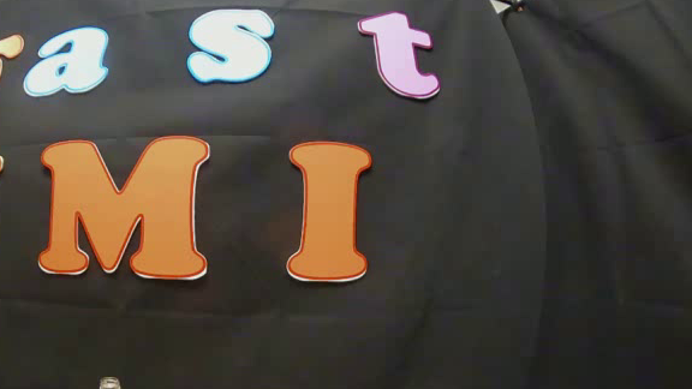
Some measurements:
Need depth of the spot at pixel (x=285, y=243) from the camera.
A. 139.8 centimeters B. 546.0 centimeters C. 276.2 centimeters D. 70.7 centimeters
D.

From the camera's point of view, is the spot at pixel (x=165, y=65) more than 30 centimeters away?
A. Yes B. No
A.

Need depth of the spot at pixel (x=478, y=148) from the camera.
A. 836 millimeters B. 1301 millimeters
A.

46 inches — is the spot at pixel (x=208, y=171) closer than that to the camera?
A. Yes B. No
A.

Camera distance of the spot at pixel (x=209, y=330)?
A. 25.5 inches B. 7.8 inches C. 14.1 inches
A.

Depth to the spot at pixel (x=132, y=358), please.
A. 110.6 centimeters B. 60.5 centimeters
B.

